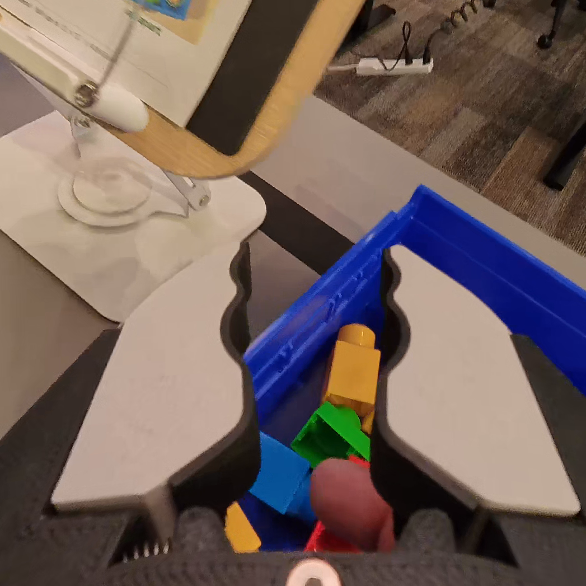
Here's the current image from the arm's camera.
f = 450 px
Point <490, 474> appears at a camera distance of 6.6 cm.
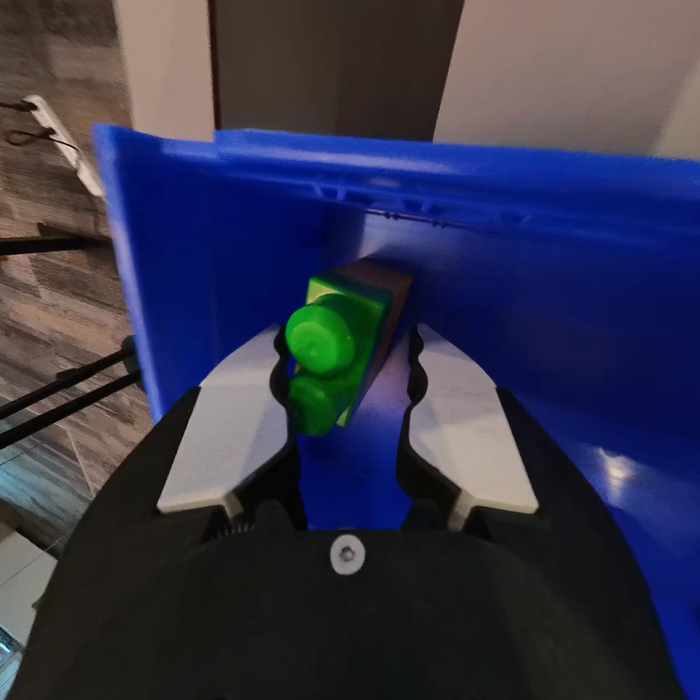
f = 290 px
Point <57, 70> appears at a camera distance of 107.0 cm.
